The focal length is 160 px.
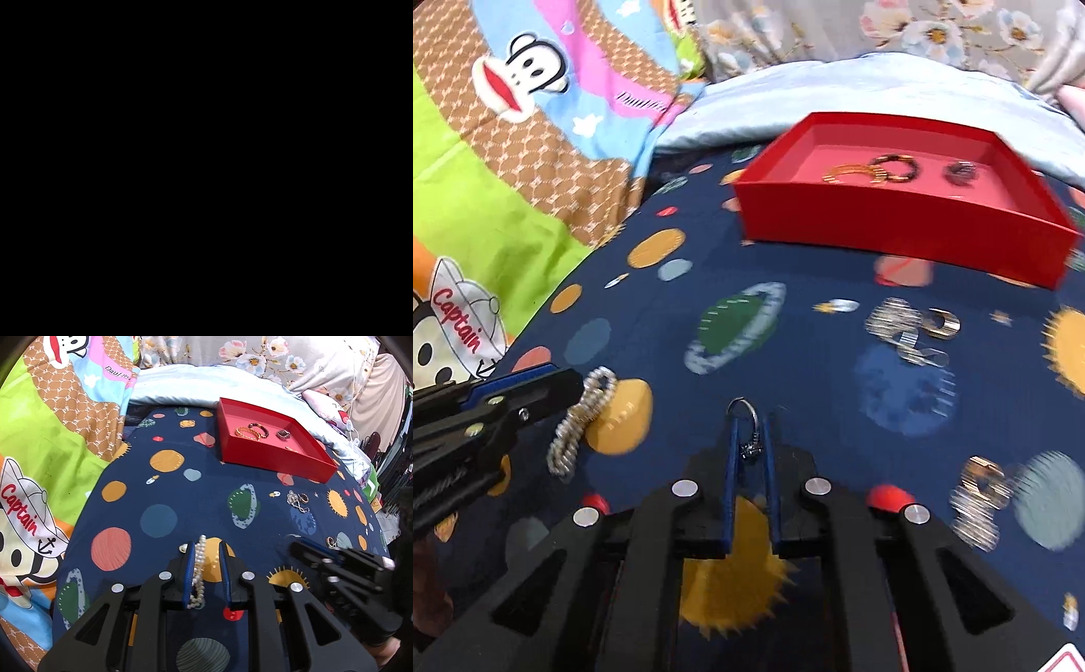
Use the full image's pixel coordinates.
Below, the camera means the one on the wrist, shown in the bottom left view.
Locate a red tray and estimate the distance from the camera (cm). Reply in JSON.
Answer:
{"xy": [279, 459], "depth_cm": 23.8}

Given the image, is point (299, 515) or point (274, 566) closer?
point (274, 566)

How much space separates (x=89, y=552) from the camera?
0.129m

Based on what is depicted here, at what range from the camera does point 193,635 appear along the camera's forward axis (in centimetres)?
10.3

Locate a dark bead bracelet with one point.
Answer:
[260, 427]

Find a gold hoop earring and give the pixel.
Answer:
[306,498]

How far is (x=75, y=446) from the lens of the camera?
19.8cm

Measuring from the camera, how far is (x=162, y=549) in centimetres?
15.0

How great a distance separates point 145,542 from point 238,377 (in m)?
1.112

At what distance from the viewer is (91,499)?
0.168 metres

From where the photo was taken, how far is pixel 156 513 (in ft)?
0.570

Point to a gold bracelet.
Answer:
[246,432]

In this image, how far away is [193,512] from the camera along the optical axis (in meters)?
0.184

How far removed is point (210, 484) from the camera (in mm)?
216

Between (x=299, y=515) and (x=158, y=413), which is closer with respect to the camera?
(x=299, y=515)

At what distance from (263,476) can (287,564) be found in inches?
5.68

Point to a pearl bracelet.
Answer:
[198,568]

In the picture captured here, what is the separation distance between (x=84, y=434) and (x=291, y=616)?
0.369 meters

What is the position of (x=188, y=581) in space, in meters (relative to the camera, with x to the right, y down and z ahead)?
(-0.009, 0.040, 0.076)

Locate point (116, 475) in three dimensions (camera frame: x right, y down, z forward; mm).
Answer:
(-129, -41, 199)

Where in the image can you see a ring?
(282, 434)

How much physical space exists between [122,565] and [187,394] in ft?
1.434

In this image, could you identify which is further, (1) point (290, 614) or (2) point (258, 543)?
(2) point (258, 543)
